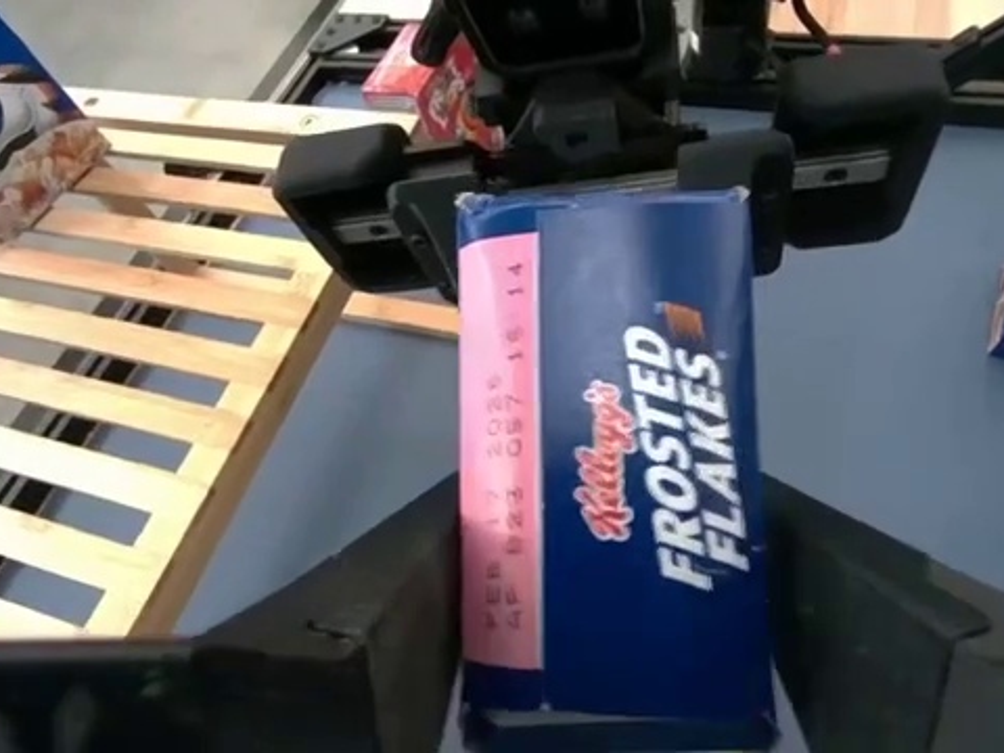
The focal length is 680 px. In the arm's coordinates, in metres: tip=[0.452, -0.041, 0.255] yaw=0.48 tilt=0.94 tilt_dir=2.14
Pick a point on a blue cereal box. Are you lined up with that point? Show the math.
Blue cereal box: at (605, 419)
Going straight down, the gripper lands at: (609, 501)
Gap right in the picture ~ 0.001 m
Gap up in the picture ~ -0.002 m
Picture right, in the arm's axes = (cos(yaw), sin(yaw)) = (cos(0.48), sin(0.48)) = (0.887, 0.462)
Picture up, in the arm's axes = (-sin(yaw), cos(yaw)) = (-0.462, 0.887)
Move = gap right * picture right + gap up * picture up = 0.001 * (0.887, 0.462) + (-0.002) * (-0.462, 0.887) = (0.002, -0.001) m
New position = tip + move = (0.452, -0.041) + (0.002, -0.001) = (0.454, -0.042) m
Distance to move = sqrt(0.002**2 + (-0.001)**2) = 0.002 m
Lined up (within 0.02 m)? 0.002 < 0.02, so yes
